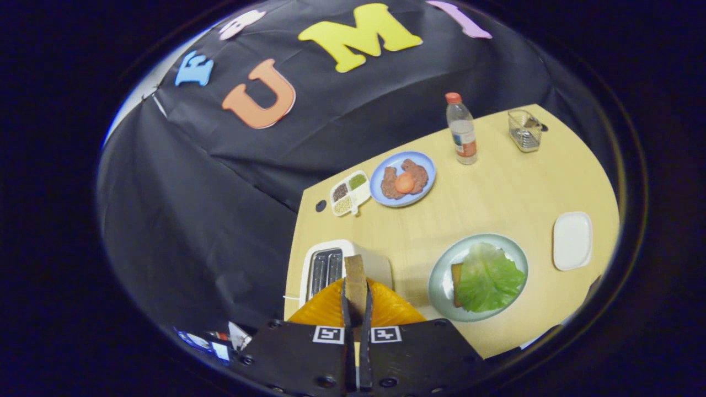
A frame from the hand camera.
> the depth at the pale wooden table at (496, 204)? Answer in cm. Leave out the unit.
32.7
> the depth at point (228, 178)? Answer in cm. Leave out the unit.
76.1
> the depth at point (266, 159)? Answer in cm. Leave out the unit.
77.2
